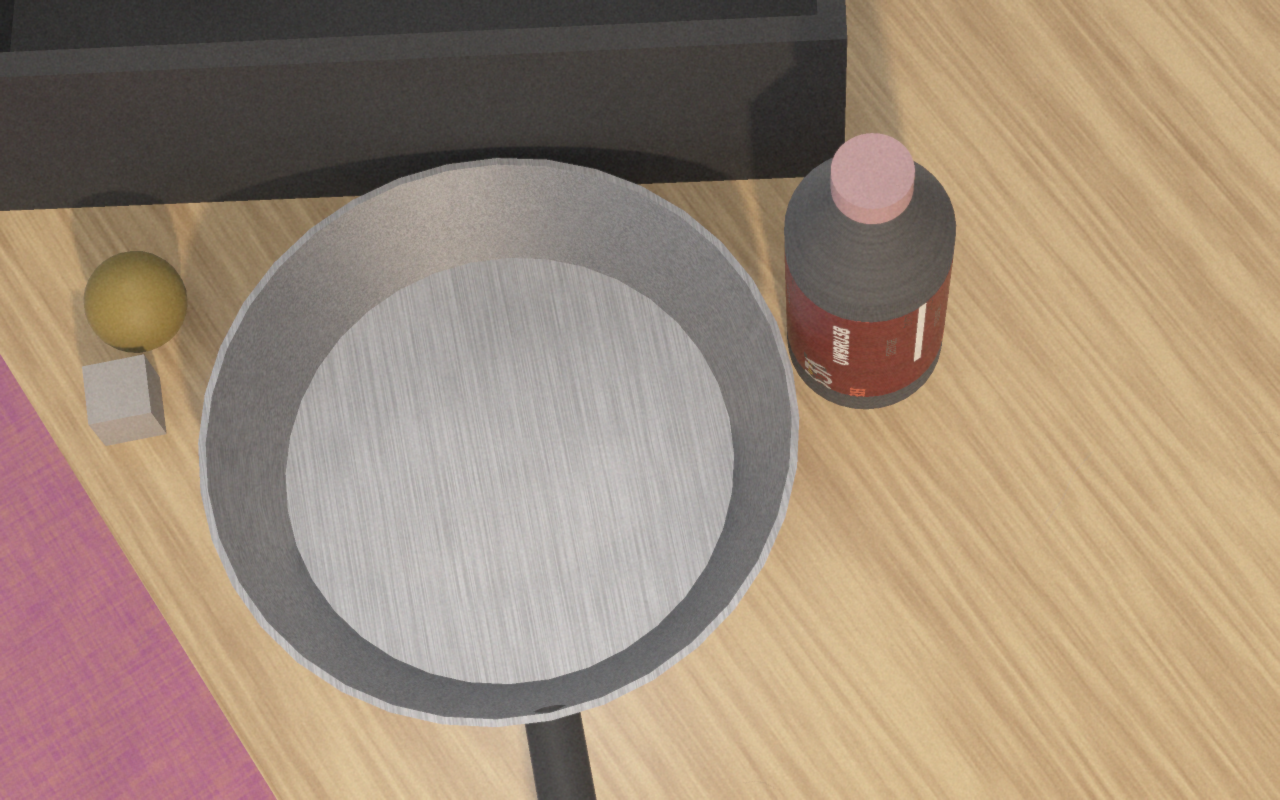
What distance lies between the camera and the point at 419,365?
1.033m

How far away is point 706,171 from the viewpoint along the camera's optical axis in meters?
1.049

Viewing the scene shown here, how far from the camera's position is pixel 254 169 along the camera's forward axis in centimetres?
104.1

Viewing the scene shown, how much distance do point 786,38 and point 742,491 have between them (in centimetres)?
18.3

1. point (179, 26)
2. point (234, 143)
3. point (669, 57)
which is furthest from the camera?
point (179, 26)

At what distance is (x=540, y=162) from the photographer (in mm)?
1016

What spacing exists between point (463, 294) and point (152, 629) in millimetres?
874

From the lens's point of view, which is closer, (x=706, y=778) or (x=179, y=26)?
(x=706, y=778)

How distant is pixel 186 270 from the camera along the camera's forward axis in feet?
3.477

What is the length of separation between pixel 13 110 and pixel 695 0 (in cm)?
29.9

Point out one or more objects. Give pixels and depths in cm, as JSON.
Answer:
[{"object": "bottle", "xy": [867, 273], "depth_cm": 90.5}, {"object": "ball", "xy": [135, 301], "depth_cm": 101.1}]

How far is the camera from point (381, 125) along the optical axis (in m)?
1.005

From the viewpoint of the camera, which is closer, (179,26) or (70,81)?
(70,81)

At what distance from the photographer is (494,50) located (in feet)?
3.121

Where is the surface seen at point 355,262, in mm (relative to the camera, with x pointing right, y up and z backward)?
(-119, 58, -1028)

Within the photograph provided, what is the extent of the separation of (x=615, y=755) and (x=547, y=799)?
2.34 inches

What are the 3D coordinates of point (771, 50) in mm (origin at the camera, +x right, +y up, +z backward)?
(51, 135, -950)

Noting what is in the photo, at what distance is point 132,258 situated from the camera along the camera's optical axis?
102.0cm
